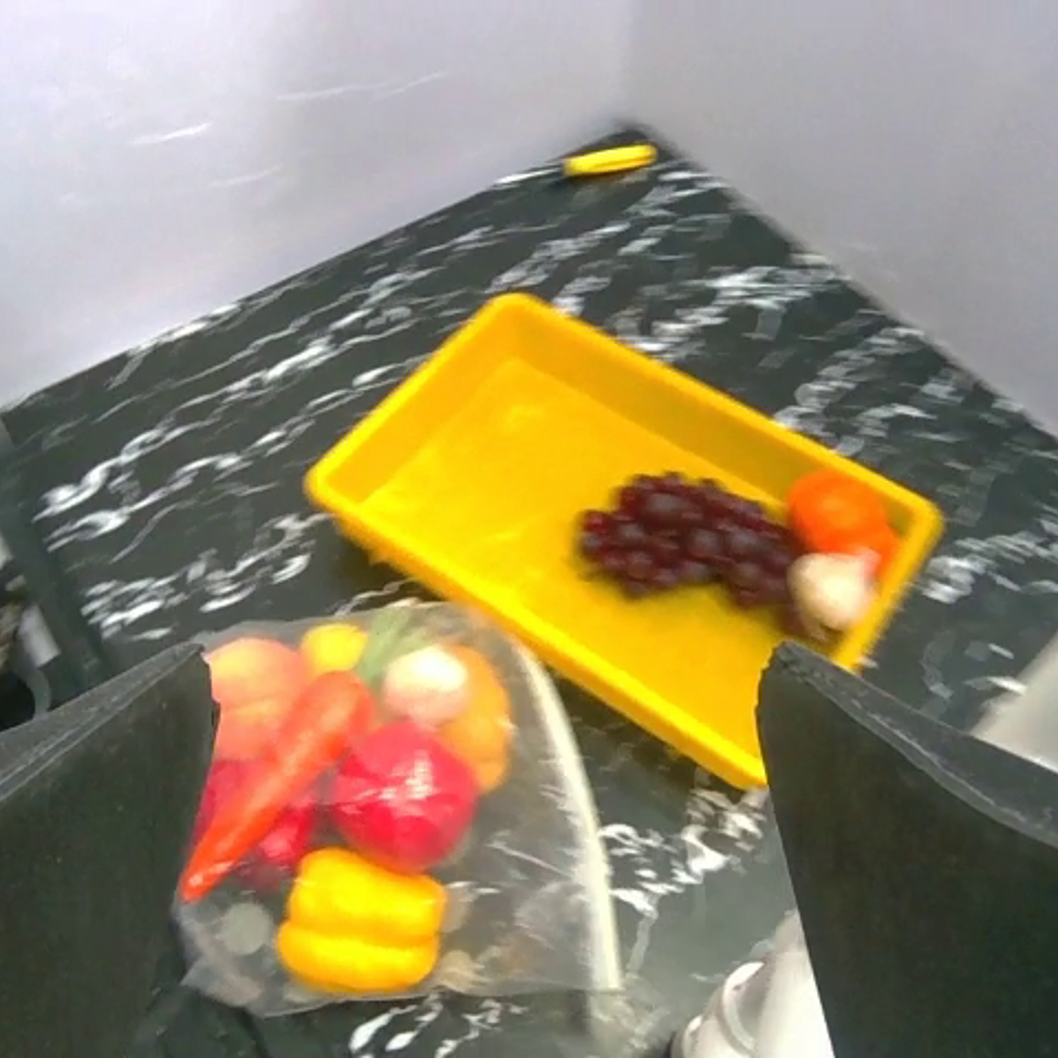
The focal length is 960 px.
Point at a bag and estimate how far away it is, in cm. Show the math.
Location: (400, 871)
Opposite edges: (373, 614), (402, 996)
Size in pixels = √((402 - 373)² + (996 - 614)²) = 383 px
Physical size ≈ 21.4 cm
Depth = focal length × physical size / size in pixels = 960 × 21.4 / 383 = 53.6 cm
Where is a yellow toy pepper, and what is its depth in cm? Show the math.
Location: (360, 931)
Opposite edges: (290, 906), (437, 954)
Size in pixels = √((437 - 290)² + (954 - 906)²) = 155 px
Physical size ≈ 8.1 cm
Depth = focal length × physical size / size in pixels = 960 × 8.1 / 155 = 50.2 cm
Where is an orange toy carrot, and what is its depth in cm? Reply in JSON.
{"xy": [327, 717], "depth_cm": 53.5}
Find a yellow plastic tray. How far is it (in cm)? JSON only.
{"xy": [536, 413], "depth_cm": 78.1}
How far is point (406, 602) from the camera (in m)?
0.686
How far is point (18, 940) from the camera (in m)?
0.087
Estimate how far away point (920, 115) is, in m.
0.739
